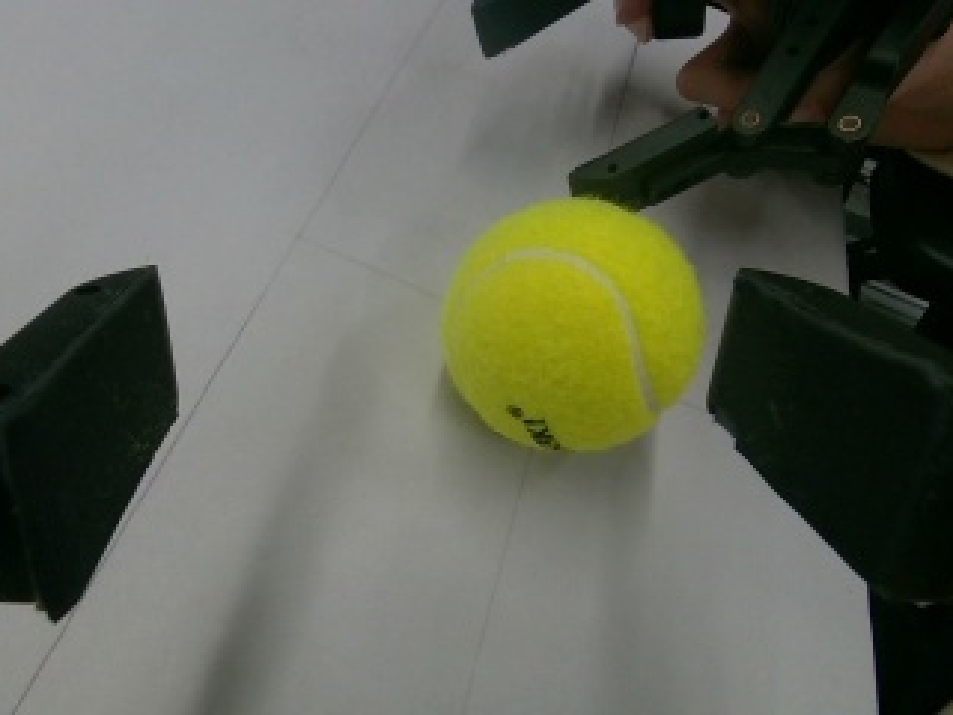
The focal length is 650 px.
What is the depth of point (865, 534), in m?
0.07
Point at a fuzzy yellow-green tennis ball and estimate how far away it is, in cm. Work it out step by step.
Position in the image: (570, 311)
Edges: (442, 324), (701, 324)
Size in pixels = 701 - 442 = 259 px
Real size ~ 6.2 cm
Distance from the camera = focal length * real size / size in pixels = 650 * 6.2 / 259 = 15.6 cm
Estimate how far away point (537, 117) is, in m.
0.27
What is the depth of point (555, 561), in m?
0.17
